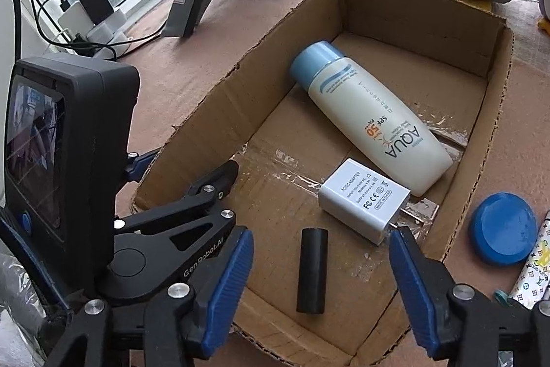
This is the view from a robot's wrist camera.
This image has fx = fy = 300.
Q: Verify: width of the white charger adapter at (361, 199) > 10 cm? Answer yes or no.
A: No
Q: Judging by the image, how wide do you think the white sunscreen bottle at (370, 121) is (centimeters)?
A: 5
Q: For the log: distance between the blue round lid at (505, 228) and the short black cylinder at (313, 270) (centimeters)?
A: 13
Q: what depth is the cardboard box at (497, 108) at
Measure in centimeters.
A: 15
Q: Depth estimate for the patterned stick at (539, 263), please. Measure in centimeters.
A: 15
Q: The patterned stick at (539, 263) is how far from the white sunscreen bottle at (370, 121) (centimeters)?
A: 15
